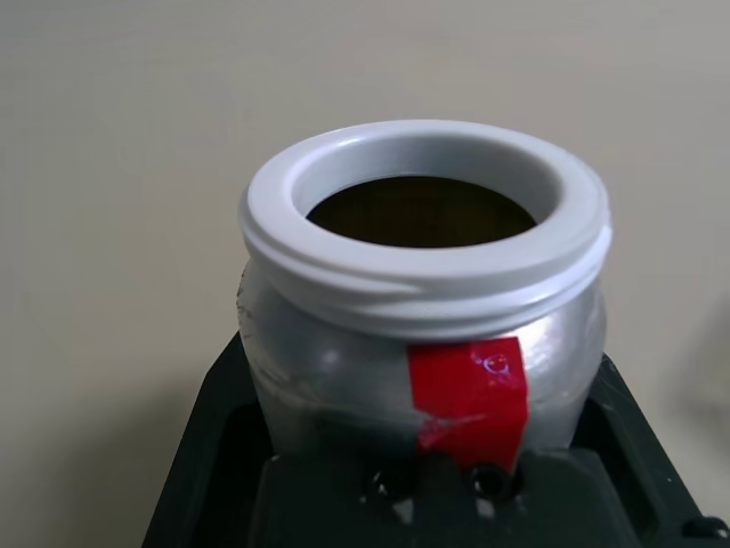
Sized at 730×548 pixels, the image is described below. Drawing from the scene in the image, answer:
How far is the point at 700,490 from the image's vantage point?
0.142 m

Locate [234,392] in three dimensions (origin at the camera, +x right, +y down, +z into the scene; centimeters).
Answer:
(-2.6, 2.2, 8.4)

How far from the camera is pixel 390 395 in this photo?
0.203 feet

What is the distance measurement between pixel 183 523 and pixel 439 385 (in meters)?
0.044

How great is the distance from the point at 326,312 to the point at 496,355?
0.025 m

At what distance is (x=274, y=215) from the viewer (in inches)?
2.72

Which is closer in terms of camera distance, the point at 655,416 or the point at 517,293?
the point at 517,293

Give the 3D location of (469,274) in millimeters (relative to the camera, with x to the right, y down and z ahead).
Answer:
(13, 0, 61)

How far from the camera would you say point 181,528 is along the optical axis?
65 mm

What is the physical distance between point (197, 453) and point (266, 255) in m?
0.036

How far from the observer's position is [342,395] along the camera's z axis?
0.064 metres

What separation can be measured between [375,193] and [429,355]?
0.045m

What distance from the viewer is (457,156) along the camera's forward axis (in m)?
0.093

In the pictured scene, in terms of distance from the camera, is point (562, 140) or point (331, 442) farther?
point (562, 140)

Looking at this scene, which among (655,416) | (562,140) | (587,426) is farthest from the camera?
(562,140)

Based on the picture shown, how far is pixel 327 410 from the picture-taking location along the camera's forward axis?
0.065 m

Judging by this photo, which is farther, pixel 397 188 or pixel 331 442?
pixel 397 188

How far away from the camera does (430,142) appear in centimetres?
9.3

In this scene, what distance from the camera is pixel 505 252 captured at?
0.064m

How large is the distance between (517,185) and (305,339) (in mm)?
52

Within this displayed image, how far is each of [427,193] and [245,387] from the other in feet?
0.179

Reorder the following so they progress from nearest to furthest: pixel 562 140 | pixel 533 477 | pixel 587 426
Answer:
pixel 533 477 < pixel 587 426 < pixel 562 140

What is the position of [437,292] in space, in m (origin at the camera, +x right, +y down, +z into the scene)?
(0.009, 0.003, 0.060)
